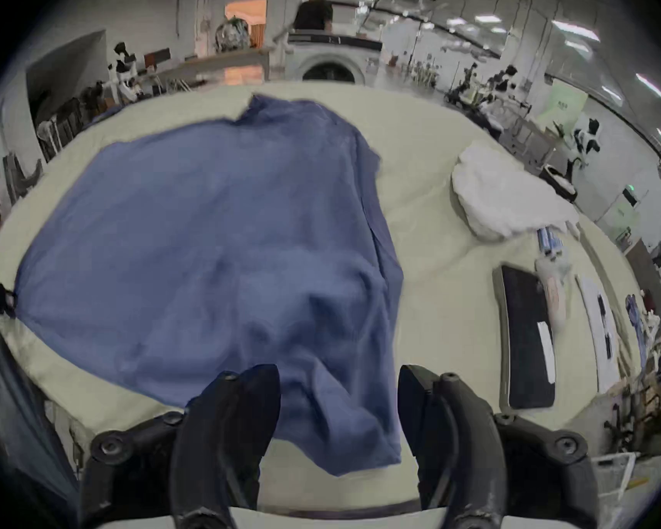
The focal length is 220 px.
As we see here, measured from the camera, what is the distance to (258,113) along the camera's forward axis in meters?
0.334

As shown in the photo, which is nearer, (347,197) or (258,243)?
(258,243)

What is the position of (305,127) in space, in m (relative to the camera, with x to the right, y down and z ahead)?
(-0.044, -0.233, 0.325)

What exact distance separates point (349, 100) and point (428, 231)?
0.515 m

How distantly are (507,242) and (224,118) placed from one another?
55.6 centimetres

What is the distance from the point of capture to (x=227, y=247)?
0.194 m

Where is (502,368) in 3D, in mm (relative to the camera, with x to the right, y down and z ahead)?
(161, 98, 149)

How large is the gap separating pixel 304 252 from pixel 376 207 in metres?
0.101

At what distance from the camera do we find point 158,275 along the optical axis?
170 millimetres

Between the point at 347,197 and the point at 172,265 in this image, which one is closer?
the point at 172,265

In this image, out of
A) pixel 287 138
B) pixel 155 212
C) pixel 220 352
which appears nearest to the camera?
pixel 220 352

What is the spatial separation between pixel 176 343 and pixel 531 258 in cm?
42.6

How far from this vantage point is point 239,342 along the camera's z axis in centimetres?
14.8

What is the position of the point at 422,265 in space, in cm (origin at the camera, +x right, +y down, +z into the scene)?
(9.0, 0.1, 20.3)

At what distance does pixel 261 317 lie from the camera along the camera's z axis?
15.8 cm

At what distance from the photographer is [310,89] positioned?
1.863 feet

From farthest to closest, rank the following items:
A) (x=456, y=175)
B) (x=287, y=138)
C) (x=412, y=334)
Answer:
(x=287, y=138)
(x=456, y=175)
(x=412, y=334)

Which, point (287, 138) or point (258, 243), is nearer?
point (258, 243)

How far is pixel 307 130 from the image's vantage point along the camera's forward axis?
326 millimetres

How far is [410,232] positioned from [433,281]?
2.37 inches

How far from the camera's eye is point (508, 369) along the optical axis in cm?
14.1

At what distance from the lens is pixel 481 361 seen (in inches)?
6.08

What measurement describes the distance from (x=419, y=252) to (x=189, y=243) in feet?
0.768
